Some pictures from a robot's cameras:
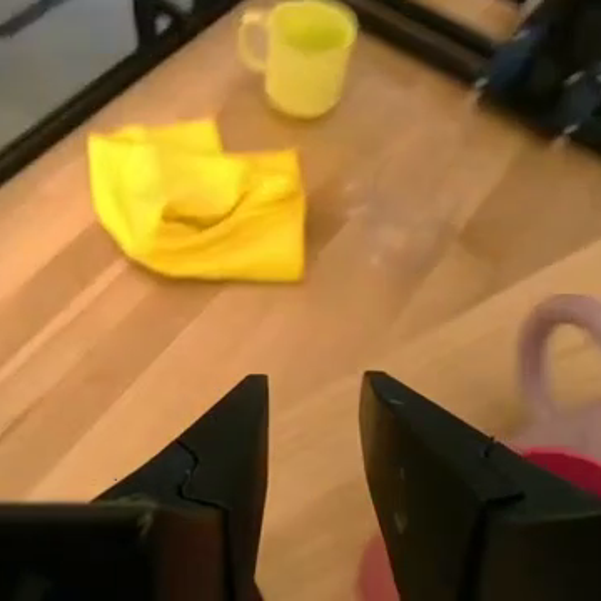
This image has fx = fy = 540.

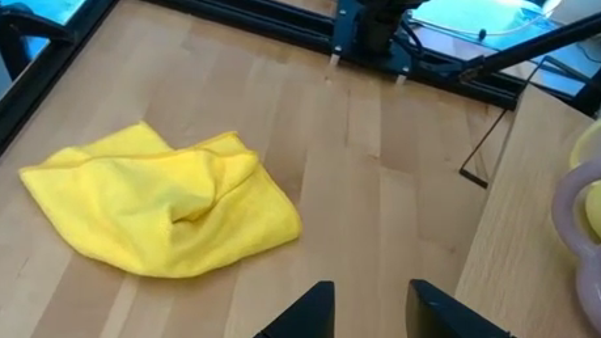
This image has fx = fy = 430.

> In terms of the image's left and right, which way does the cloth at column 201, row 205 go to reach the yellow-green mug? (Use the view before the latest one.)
right
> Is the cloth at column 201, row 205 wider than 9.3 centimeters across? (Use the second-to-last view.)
yes
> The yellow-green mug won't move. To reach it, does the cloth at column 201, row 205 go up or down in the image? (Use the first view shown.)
up
